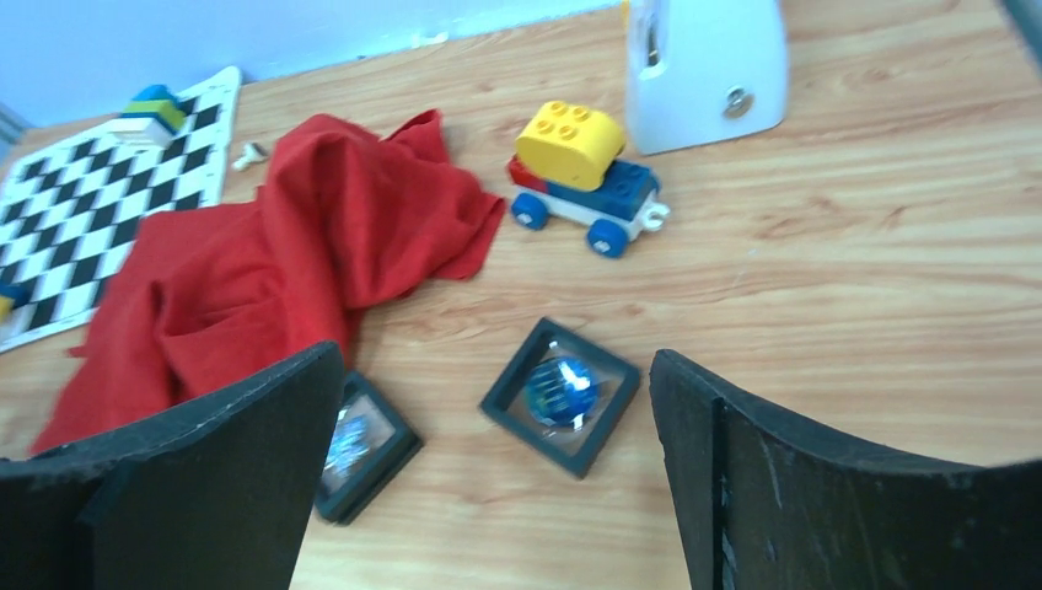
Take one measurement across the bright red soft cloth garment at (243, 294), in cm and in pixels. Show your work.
True span ≈ 34.6 cm
Edges: (53, 411), (455, 166)
Apparent span = √((455 − 53)² + (411 − 166)²) = 471 px
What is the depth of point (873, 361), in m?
0.28
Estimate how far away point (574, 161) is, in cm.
31.6
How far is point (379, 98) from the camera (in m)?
0.54
